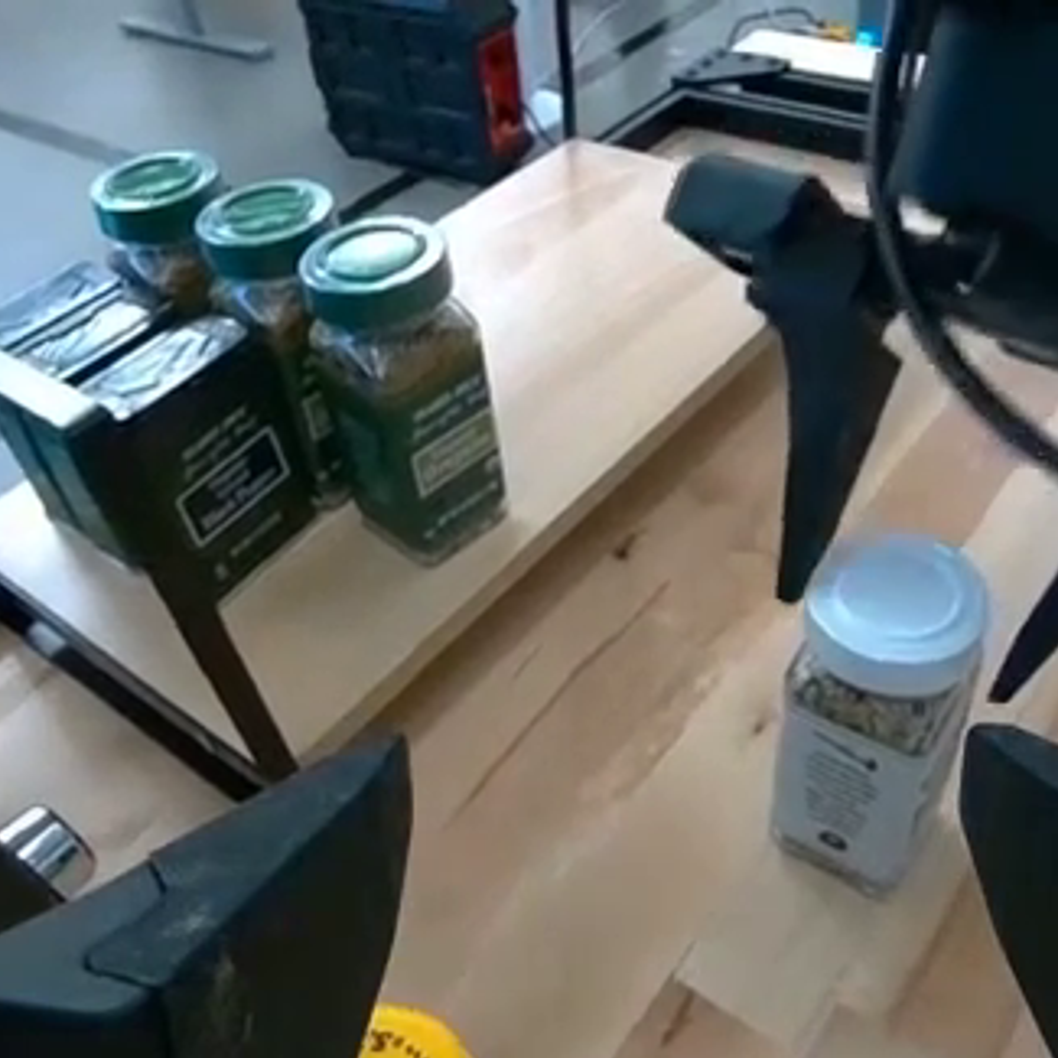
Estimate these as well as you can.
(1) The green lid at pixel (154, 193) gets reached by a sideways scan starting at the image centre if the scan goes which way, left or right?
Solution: left
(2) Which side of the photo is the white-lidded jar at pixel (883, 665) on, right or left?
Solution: right
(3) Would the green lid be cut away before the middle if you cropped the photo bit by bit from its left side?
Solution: yes
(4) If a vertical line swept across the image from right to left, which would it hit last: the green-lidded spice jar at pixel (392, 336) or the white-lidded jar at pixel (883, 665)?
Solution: the green-lidded spice jar
